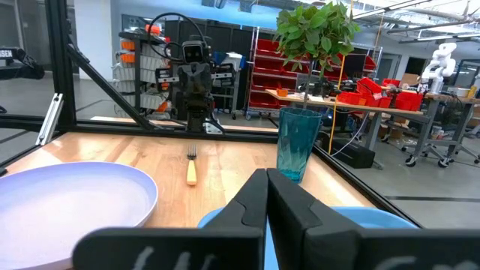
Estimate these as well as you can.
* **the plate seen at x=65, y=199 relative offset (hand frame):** Left: 11.1 inches, then down: 6.6 inches, then forward: 8.7 inches.
